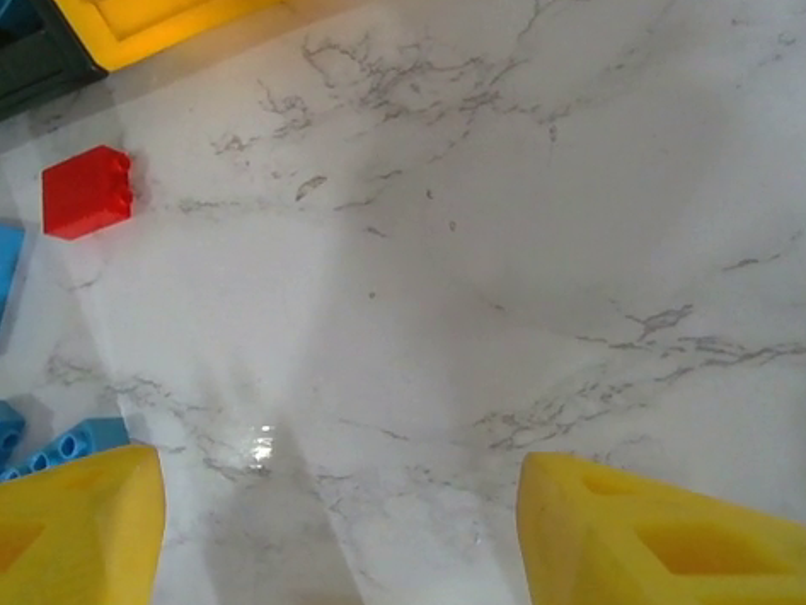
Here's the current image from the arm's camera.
Q1. Rotate the picture 90 degrees anticlockwise: which edge, bottom or top, is the red lego located at (86, 190) now closer to?
A1. bottom

Q2. Which half of the photo would a careless crop have to discard to lose the red lego located at (86, 190), left or right?
A2. left

